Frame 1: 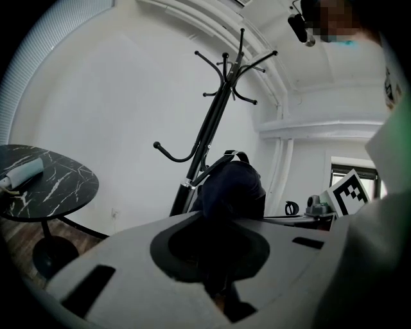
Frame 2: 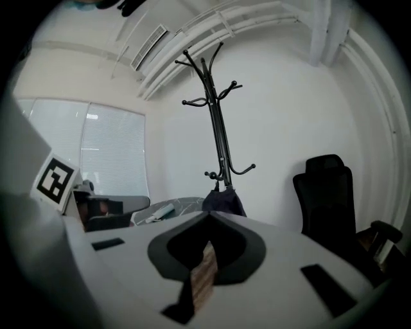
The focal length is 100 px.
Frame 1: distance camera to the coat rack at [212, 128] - 28.1 centimetres
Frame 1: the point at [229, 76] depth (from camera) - 29.9 centimetres
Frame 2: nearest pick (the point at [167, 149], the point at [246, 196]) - the point at [246, 196]
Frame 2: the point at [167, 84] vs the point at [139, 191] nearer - the point at [139, 191]
